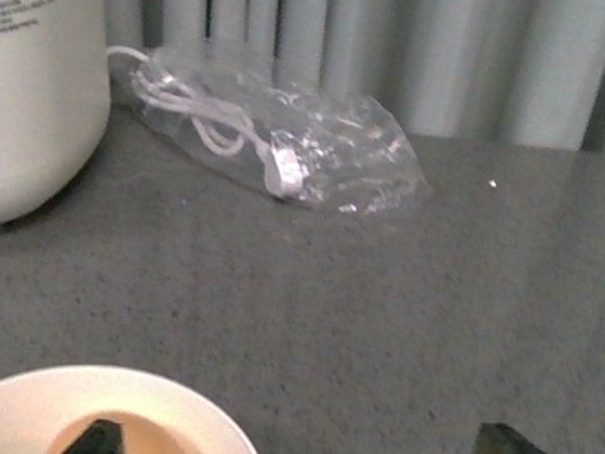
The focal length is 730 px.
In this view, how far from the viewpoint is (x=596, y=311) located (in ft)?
1.38

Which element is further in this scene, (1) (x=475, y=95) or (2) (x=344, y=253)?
(1) (x=475, y=95)

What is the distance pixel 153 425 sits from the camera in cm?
23.9

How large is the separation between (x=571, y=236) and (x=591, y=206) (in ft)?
0.20

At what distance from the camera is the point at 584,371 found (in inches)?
14.53

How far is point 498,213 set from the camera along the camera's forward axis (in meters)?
0.52

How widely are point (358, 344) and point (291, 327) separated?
0.04 metres

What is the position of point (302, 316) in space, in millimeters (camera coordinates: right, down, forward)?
(-1, 48, 380)

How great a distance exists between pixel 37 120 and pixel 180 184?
0.447 feet

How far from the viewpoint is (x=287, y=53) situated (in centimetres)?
61.5

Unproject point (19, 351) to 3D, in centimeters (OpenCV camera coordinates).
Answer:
(-13.3, 5.8, 32.6)

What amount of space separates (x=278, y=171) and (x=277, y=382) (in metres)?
0.19

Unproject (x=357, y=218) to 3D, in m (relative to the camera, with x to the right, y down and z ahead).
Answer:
(0.035, -0.005, 0.488)

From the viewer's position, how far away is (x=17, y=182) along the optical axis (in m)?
0.39

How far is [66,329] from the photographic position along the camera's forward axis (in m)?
0.35

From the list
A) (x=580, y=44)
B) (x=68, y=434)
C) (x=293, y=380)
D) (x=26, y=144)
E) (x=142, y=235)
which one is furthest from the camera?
(x=580, y=44)

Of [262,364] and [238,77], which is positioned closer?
[262,364]

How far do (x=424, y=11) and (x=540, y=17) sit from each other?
9.3 cm

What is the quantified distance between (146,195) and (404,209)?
17.3 centimetres

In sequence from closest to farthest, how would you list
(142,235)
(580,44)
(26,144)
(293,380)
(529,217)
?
(293,380) → (26,144) → (142,235) → (529,217) → (580,44)

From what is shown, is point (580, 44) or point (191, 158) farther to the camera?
point (580, 44)

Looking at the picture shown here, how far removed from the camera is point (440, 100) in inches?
25.05

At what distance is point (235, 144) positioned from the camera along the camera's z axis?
52.6cm
